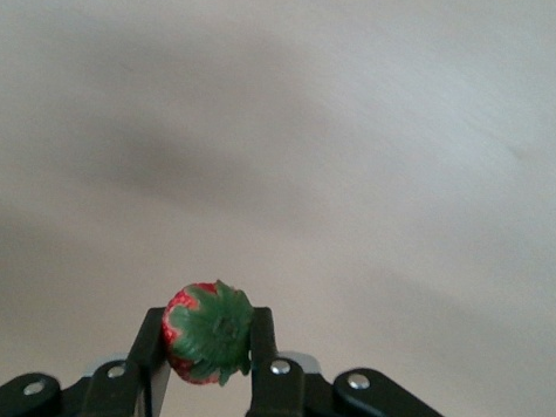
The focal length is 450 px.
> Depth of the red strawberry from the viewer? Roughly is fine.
approx. 14cm
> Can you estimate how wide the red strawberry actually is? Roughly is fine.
approx. 3cm
